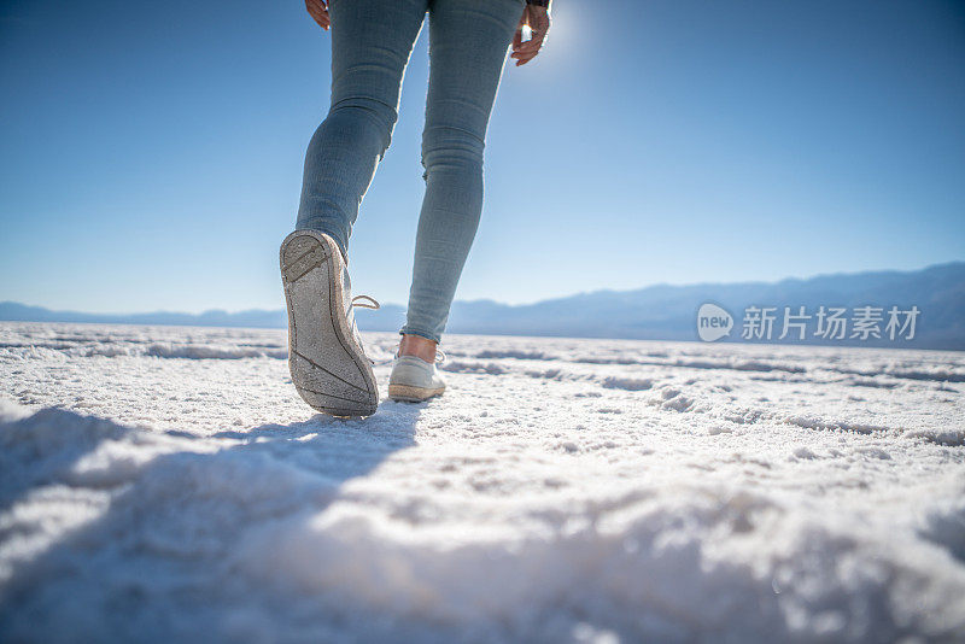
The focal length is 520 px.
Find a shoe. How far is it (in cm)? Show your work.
Location: (325, 327)
Edge pixels: (303, 230), (344, 414)
Span in pixels = √((344 - 303)² + (414 - 230)²) = 189 px
Actual span ≈ 25.0 cm
Distance = focal length × actual span / span in pixels = 520 × 25.0 / 189 = 68.8 cm
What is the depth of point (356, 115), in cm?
82.6
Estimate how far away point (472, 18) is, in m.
0.93
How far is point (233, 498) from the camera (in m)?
0.44
